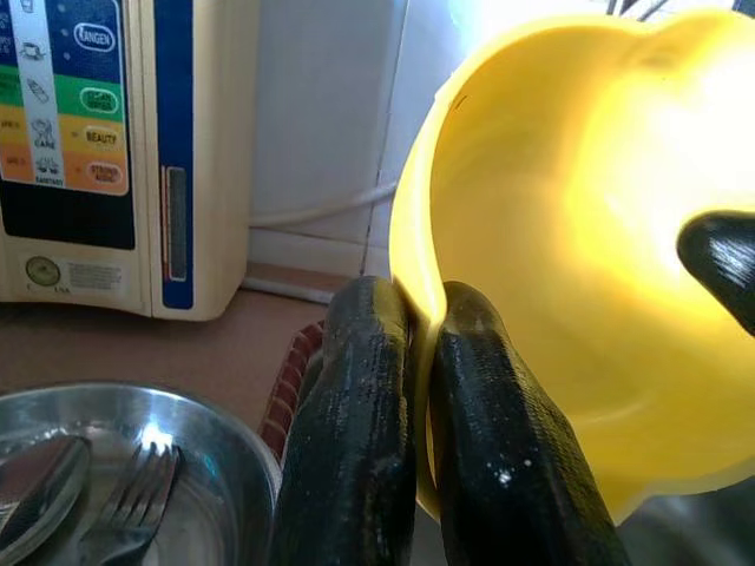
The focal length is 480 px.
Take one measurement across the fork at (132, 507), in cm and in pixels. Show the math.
True span ~ 2.5 cm
Edges: (110, 494), (158, 524)
Span in pixels = sqrt((158 - 110)**2 + (524 - 494)**2) = 57 px
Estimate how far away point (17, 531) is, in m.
0.174
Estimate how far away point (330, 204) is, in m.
0.447
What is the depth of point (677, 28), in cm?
13.1
